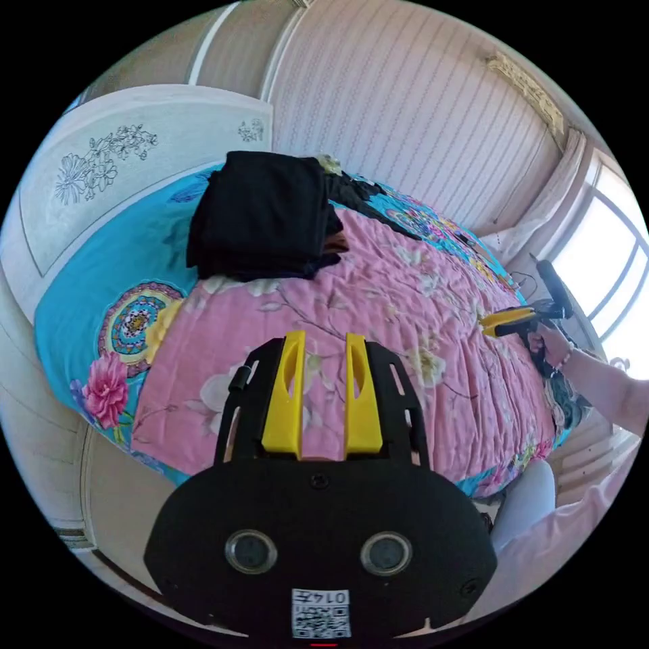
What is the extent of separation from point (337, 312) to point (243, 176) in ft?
1.497

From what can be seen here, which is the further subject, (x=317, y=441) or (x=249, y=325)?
(x=249, y=325)

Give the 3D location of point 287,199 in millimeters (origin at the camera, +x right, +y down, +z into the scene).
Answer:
(-96, -325, 404)

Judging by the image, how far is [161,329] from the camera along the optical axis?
11.78 inches

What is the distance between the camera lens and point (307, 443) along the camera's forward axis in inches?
10.75

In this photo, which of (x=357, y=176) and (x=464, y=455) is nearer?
(x=464, y=455)

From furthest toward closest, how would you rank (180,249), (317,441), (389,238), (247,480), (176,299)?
1. (389,238)
2. (180,249)
3. (176,299)
4. (317,441)
5. (247,480)

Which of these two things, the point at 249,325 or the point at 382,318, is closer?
the point at 249,325

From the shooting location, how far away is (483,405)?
16.39 inches

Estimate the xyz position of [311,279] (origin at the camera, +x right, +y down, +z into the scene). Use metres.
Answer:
(-0.038, -0.136, 0.496)

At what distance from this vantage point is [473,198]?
5.583 feet

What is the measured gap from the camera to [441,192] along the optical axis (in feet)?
5.871

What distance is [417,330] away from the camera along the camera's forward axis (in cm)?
48.8

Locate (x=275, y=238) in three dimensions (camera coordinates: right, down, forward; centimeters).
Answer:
(-11.5, -20.7, 39.3)

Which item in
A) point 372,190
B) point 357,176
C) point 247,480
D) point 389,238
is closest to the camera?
point 247,480

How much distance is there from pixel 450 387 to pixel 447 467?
0.200 m

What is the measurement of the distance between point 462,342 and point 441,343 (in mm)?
129

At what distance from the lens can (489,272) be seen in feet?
3.957

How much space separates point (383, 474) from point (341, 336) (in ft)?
1.172

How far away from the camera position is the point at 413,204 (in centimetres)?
162.7

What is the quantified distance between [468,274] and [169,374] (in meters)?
1.319

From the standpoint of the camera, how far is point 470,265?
1071 mm

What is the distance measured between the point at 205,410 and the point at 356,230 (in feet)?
2.633
